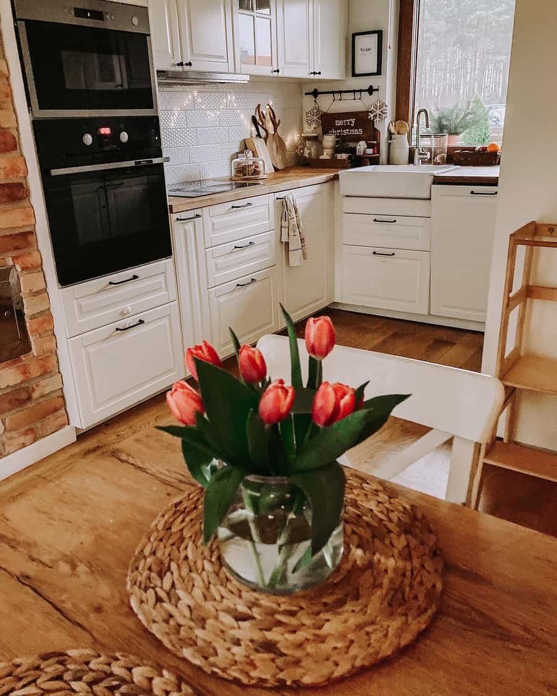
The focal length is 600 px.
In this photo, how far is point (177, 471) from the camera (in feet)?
3.38

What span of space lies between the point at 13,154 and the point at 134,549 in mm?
1757

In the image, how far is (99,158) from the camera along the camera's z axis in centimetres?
238

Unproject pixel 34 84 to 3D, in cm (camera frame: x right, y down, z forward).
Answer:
(-85, -92, 211)

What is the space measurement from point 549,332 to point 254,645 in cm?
200

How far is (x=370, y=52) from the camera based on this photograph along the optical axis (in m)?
4.14

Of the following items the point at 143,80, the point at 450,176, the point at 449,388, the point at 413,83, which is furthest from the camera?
the point at 413,83

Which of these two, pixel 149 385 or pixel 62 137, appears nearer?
pixel 62 137

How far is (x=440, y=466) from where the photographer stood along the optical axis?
7.57 ft

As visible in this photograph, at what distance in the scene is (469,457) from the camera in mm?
1082

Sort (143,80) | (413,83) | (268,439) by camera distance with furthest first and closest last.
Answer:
(413,83) → (143,80) → (268,439)

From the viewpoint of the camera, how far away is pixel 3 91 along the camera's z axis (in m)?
2.05

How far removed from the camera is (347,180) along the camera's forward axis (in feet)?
12.6

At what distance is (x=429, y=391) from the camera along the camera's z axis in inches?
44.0

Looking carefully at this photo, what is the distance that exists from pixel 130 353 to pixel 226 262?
76 cm

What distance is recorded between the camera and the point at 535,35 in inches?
80.7

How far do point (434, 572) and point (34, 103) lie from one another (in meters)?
2.07

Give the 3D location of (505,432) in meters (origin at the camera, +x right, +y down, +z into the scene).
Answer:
(0.93, 0.34, 2.46)

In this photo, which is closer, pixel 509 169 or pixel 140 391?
pixel 509 169

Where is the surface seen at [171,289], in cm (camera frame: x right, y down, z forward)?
(-50, -27, 283)

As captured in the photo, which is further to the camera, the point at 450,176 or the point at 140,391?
the point at 450,176

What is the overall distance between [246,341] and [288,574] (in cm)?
271

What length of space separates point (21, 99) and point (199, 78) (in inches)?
52.1
